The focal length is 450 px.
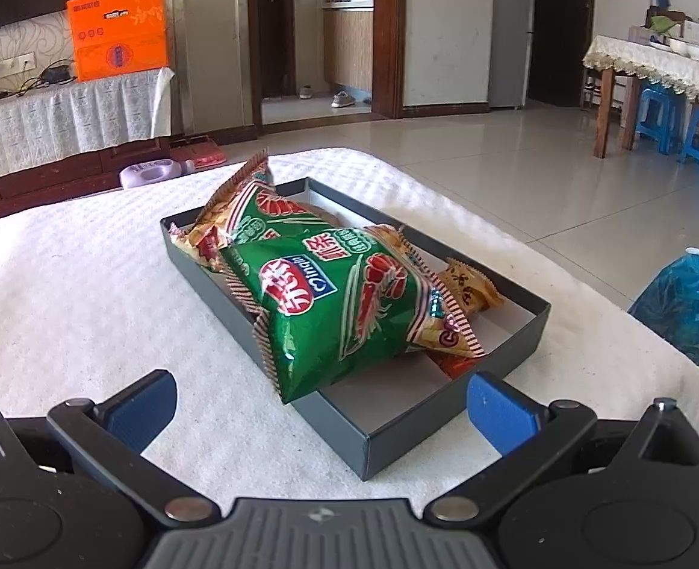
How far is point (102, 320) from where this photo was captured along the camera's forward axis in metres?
0.336

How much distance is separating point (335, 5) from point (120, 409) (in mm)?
3828

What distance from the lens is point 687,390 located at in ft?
0.891

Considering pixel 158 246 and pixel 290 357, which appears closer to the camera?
pixel 290 357

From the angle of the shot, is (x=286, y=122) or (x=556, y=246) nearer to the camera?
(x=556, y=246)

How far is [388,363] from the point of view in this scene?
11.73 inches

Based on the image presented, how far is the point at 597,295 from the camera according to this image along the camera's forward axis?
1.166 ft

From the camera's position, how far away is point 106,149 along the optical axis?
169.6 centimetres

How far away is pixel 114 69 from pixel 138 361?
1.780 meters

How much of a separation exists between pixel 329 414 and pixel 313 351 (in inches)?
1.48

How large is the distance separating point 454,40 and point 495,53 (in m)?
0.485

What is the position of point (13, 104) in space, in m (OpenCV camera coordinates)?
(-1.370, -0.731, 1.358)

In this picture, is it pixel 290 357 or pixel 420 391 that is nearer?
pixel 290 357

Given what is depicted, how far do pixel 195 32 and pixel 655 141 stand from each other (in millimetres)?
3530

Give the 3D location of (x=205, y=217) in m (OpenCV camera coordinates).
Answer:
(-0.108, -0.050, 0.326)

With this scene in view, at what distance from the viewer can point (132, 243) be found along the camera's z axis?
44.7 cm

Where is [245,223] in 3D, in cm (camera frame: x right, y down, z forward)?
(-7.2, -4.2, 30.3)

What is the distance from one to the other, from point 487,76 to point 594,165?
1235 millimetres

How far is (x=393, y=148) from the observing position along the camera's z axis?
2302 millimetres

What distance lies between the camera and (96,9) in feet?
4.415

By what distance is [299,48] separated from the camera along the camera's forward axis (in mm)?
3437

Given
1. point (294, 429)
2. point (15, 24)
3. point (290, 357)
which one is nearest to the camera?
point (290, 357)

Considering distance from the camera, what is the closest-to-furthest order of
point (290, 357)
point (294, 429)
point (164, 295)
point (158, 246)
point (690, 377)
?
1. point (290, 357)
2. point (294, 429)
3. point (690, 377)
4. point (164, 295)
5. point (158, 246)
